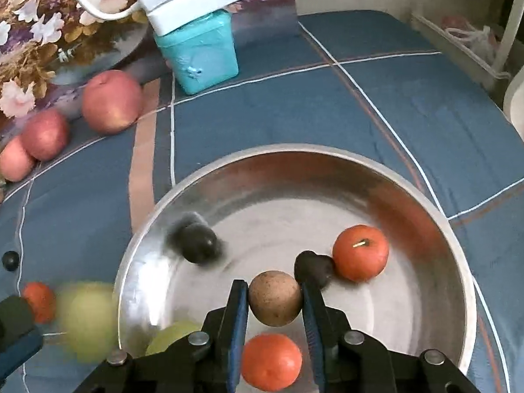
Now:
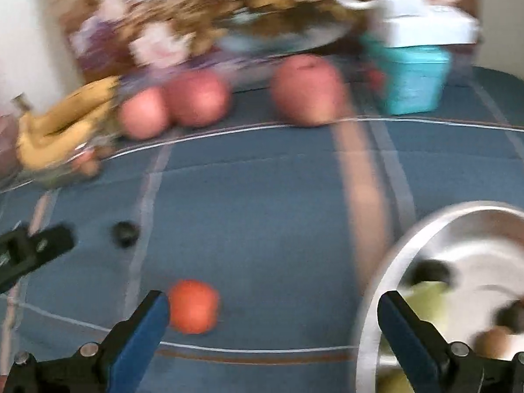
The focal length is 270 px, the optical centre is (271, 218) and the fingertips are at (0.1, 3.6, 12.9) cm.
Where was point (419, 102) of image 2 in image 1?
[212, 73]
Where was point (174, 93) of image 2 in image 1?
[26, 138]
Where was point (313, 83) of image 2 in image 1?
[104, 96]
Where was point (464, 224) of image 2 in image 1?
[221, 182]
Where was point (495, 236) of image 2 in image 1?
[279, 184]
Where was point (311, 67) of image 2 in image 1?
[104, 83]
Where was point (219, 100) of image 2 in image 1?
[56, 133]
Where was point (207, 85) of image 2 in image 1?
[45, 125]
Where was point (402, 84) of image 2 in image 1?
[185, 64]
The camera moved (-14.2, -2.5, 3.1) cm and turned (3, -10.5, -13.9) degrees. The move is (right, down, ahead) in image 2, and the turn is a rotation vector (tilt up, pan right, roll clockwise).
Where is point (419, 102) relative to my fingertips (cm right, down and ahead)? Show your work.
Same point in image 1: (212, 73)
Lens distortion: too large to triangulate
Depth ≈ 25.0 cm
Right of the camera ≈ 16.7 cm
Down from the camera ≈ -13.1 cm
From the fingertips = (right, down, depth) - fingertips = (16.7, -13.1, 25.0) - (0.1, 3.6, 12.9) = (16.6, -16.7, 12.1) cm
Is that point where the fingertips would close? no
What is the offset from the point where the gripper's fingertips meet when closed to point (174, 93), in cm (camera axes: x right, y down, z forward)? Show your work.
Same point in image 1: (26, 138)
Lens distortion: too large to triangulate
Depth ≈ 27.6 cm
Right of the camera ≈ -11.4 cm
Down from the camera ≈ -14.7 cm
From the fingertips = (right, down, depth) - fingertips = (-11.4, -14.7, 27.6) - (0.1, 3.6, 12.9) = (-11.5, -18.3, 14.7) cm
Is that point where the fingertips would close? no
